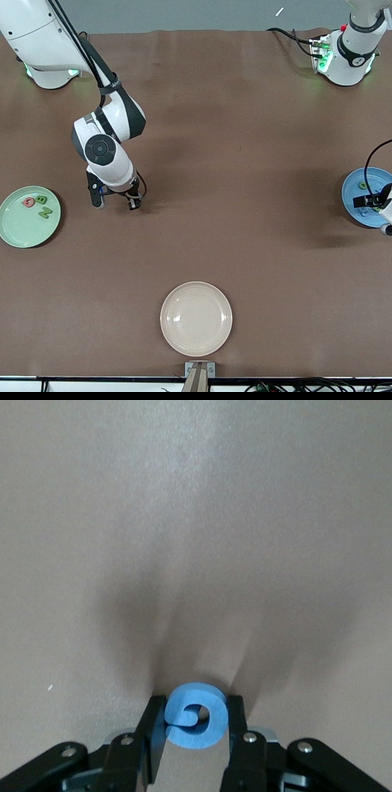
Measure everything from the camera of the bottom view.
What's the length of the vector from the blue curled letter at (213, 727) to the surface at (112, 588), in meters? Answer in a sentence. A straight line from the blue curled letter at (213, 727) to the surface at (112, 588) would be 0.080 metres long.
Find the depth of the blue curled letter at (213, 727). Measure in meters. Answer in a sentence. The distance between the lens and the blue curled letter at (213, 727) is 0.144 metres.
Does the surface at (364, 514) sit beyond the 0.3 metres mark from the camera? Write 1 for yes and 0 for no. 0
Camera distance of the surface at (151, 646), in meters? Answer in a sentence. Measured from the camera, the surface at (151, 646) is 0.154 metres away.
